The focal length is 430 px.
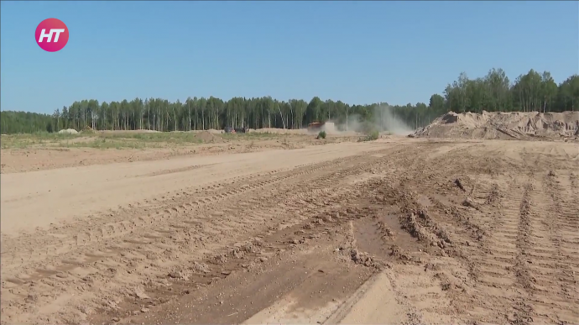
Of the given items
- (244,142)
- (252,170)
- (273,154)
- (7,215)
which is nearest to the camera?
(7,215)

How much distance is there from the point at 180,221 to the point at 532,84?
67111mm

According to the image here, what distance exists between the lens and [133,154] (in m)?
20.0

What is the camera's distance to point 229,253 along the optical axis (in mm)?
6180

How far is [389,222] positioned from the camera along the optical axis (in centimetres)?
845

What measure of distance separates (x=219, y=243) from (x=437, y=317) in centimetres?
347

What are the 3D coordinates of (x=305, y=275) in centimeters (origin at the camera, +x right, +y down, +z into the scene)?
(20, 141, 536)

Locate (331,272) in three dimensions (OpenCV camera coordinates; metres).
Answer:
(0.53, 1.40, 5.48)

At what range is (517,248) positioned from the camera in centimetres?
668

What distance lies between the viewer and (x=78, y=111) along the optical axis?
77.7 m

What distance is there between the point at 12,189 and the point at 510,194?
11.9 metres

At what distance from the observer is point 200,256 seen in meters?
6.04

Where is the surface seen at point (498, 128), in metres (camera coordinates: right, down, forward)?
(22.26, -3.58, 45.78)

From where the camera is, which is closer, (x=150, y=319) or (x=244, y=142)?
(x=150, y=319)

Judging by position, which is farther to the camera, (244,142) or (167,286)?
(244,142)

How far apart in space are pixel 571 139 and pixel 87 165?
1528 inches

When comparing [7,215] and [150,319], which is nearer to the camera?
[150,319]

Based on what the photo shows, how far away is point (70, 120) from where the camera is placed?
76.3 metres

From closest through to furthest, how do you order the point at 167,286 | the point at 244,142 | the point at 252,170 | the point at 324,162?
1. the point at 167,286
2. the point at 252,170
3. the point at 324,162
4. the point at 244,142

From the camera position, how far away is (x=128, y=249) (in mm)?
6090

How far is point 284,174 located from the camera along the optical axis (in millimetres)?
14484

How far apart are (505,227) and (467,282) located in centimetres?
308

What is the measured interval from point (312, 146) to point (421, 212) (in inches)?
874
